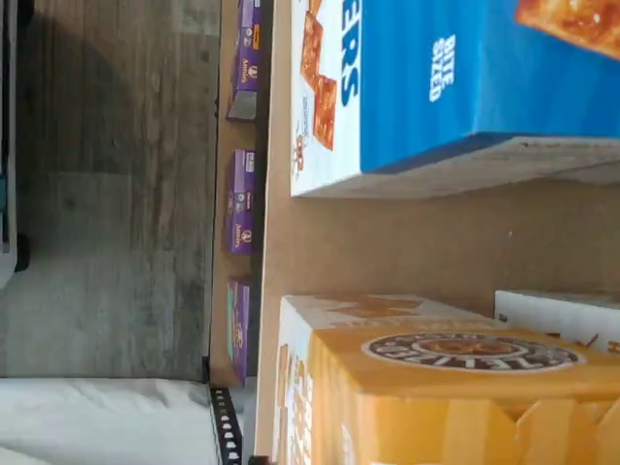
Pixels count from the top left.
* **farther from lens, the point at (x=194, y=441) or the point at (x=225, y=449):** The point at (x=194, y=441)
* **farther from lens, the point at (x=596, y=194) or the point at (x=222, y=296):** The point at (x=222, y=296)
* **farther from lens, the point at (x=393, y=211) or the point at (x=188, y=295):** The point at (x=188, y=295)
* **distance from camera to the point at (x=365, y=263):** 33 centimetres
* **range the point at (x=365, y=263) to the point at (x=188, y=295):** 74 centimetres
